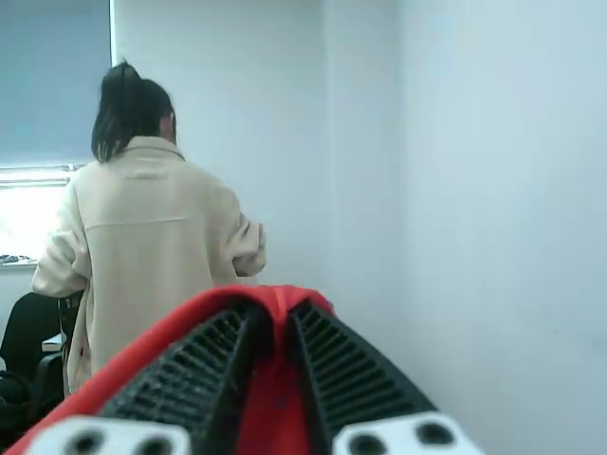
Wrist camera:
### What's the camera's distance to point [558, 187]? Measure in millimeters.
788 millimeters

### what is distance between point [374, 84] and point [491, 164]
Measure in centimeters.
64.9 centimeters

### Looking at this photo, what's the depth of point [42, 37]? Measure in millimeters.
2173 millimeters

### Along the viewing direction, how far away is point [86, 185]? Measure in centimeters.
113.6 centimeters

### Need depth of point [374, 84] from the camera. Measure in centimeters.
149.6 centimeters

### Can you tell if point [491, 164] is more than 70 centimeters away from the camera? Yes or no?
yes

